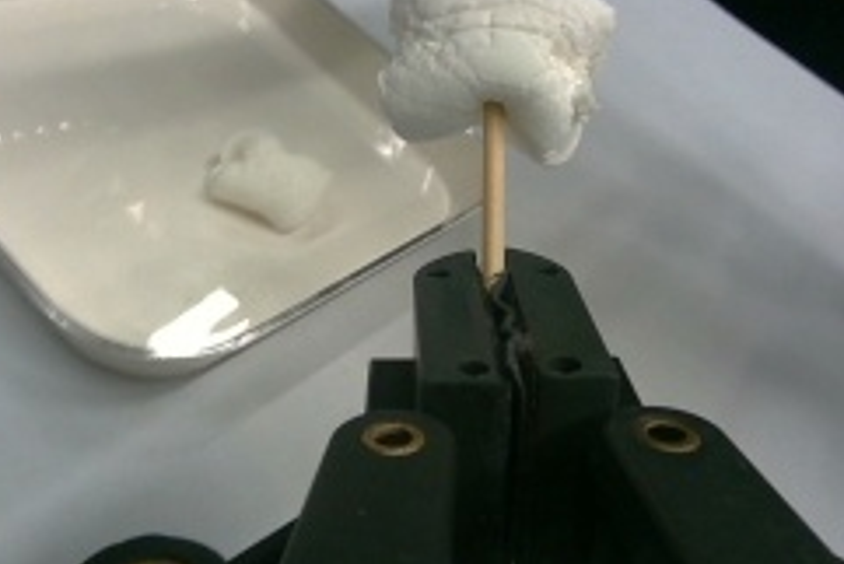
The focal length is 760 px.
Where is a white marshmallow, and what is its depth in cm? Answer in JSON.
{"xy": [502, 33], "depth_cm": 13.2}
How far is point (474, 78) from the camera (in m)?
0.13
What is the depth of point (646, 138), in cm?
34.1
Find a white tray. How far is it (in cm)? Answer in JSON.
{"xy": [61, 57], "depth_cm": 22.4}
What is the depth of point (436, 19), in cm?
14.0
